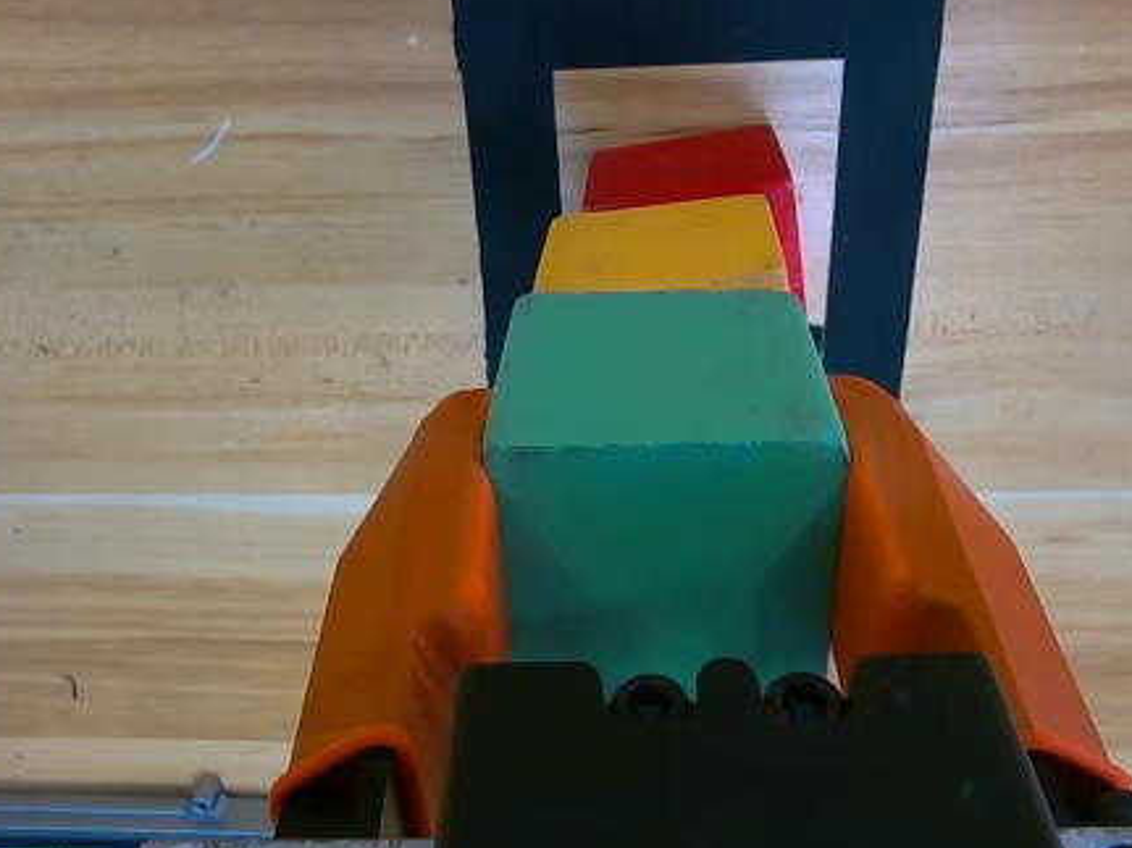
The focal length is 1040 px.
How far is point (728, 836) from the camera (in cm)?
6.6
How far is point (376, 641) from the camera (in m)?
0.10
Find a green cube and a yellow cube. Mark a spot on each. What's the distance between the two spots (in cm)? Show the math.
Green cube: at (660, 463), depth: about 11.3 cm
Yellow cube: at (655, 250), depth: about 17.2 cm
Offset across the image: about 3.0 cm
Depth offset = 17.2 - 11.3 = 5.9 cm
Total distance = sqrt(offset across the image^2 + depth offset^2) = sqrt(3.0^2 + 5.9^2) = 6.6 cm
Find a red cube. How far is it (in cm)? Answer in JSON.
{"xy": [692, 169], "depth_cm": 21.2}
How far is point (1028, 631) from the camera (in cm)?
9.3
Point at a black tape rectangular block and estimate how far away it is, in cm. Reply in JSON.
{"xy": [886, 122], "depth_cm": 22.5}
